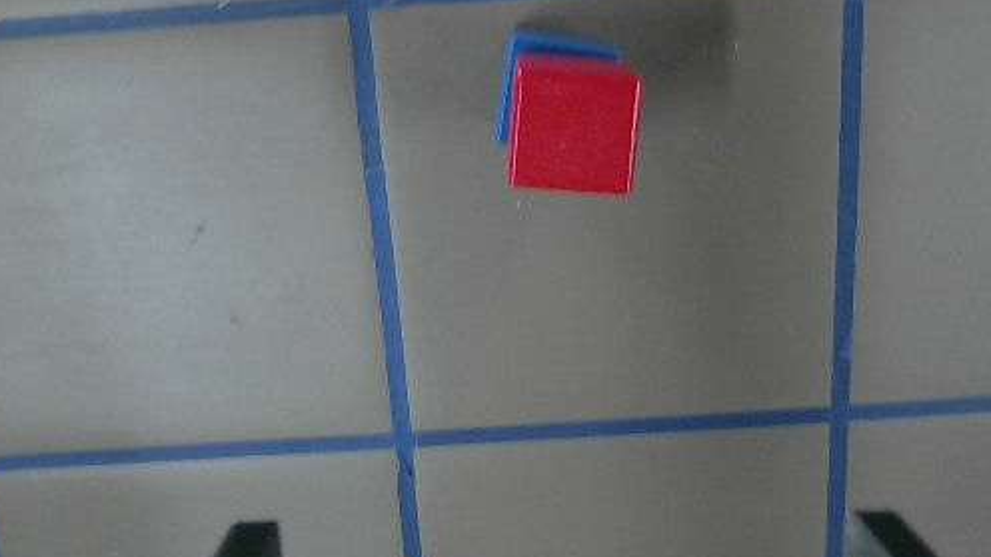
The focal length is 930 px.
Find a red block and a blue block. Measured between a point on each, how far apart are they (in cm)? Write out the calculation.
Red block: at (576, 104), depth ~ 36.3 cm
Blue block: at (528, 42), depth ~ 40.5 cm
Difference across the image ~ 3.6 cm
Depth difference = 40.5 - 36.3 = 4.2 cm
Total distance = sqrt(difference across the image**2 + depth difference**2) = sqrt(3.6**2 + 4.2**2) = 5.5 cm
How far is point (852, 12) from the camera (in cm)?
44.6
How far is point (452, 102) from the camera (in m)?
0.46
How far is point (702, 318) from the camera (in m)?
0.49
